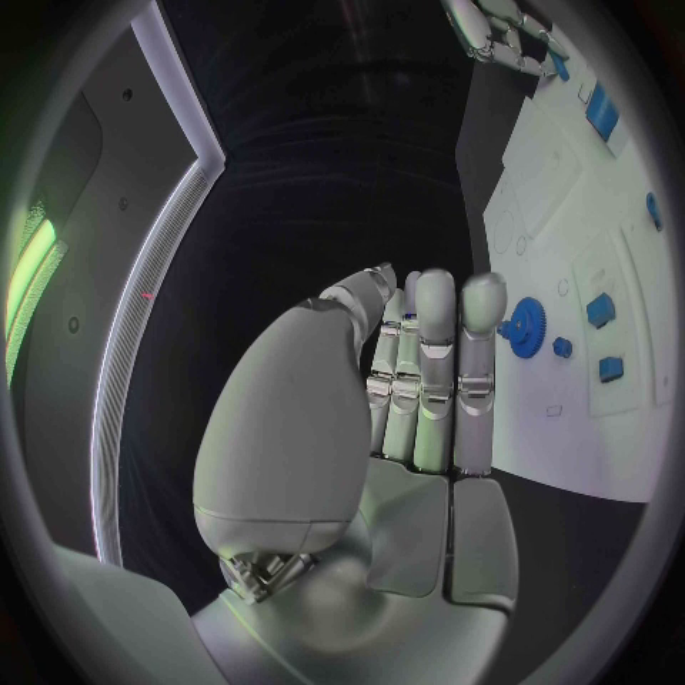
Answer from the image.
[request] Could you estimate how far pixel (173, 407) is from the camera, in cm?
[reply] About 75.7 cm.
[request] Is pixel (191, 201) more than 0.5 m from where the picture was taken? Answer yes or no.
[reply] Yes.
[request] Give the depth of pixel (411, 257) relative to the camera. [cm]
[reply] About 67.2 cm.
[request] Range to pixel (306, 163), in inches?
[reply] About 36.8 in.
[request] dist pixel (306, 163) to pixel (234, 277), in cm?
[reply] About 66.4 cm.
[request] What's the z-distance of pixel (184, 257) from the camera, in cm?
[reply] About 103.6 cm.
